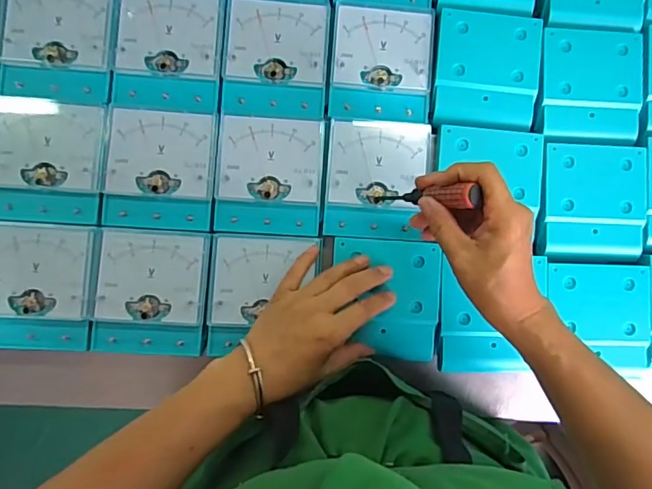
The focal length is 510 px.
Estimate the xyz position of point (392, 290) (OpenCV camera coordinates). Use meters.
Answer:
(0.063, 0.043, 0.478)

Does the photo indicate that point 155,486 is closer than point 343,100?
Yes

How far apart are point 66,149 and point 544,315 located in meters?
0.443

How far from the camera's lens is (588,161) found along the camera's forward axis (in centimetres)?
46.7

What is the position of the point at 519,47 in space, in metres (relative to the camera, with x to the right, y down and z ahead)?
(0.189, -0.193, 0.468)

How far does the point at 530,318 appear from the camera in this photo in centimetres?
35.9

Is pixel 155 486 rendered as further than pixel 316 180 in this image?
No

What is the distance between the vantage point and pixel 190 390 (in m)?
0.408

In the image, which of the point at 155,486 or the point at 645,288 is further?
the point at 645,288

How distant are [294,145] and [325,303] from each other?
0.156 meters

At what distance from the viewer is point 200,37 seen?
0.487 meters

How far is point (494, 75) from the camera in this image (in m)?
0.470

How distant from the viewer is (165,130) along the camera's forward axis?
0.492 meters

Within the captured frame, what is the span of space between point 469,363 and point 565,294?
12.7 centimetres

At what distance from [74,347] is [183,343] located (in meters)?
0.096

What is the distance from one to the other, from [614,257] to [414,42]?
0.943 ft

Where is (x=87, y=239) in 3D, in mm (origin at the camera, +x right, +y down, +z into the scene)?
(-217, -7, 496)

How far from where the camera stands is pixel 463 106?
0.477 m

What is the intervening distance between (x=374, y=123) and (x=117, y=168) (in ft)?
0.796

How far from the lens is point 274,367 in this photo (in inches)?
16.53

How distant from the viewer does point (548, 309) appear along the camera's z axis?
369 mm
